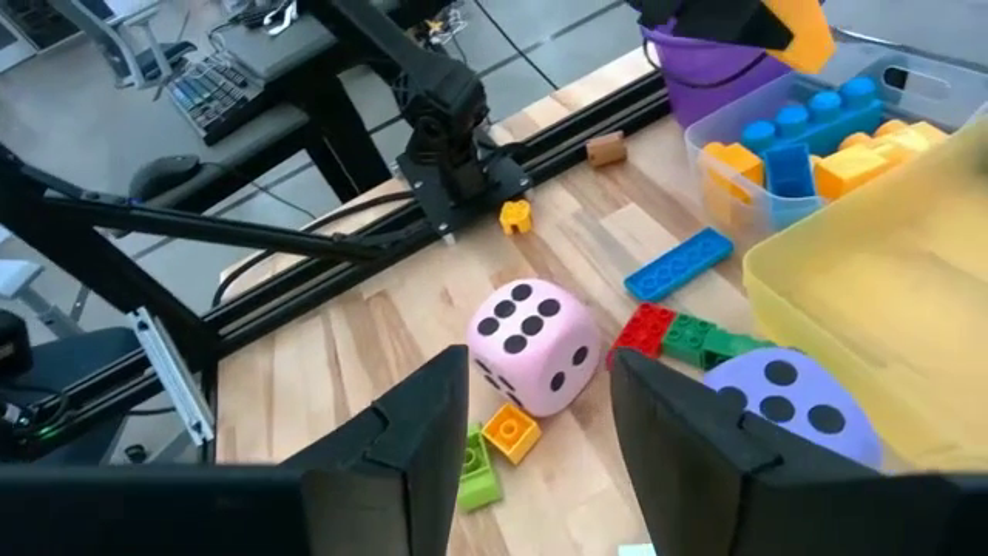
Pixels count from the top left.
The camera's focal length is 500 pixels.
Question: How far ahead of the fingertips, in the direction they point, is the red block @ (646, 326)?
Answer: Close to 274 millimeters.

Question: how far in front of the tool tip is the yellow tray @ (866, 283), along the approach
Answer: Approx. 270 millimeters.

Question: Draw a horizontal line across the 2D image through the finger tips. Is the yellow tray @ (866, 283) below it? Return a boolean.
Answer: False.

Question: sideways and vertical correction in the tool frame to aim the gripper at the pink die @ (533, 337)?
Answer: The alignment correction needed for the pink die @ (533, 337) in the gripper's frame is 16 millimeters right and 109 millimeters down.

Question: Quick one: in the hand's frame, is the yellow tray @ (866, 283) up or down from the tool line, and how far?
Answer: The gripper's vertical error to the yellow tray @ (866, 283), expressed in its own frame, is 84 millimeters down.

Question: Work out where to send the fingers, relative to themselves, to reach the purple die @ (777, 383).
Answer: Go 149 millimeters right, 99 millimeters down and 151 millimeters forward.

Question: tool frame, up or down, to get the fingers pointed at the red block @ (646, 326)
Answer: In the tool frame, the vertical direction toward the red block @ (646, 326) is down.

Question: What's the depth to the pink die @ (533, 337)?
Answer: About 361 millimeters from the camera.

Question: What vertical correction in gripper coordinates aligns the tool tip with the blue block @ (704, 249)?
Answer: The up/down move of the end effector in its own frame that lines it up with the blue block @ (704, 249) is 76 millimeters down.

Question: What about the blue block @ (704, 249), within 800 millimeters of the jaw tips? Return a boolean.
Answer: true

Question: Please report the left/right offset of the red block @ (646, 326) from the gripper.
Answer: Around 111 millimeters right.

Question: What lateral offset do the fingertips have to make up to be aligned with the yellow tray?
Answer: 280 millimeters right.

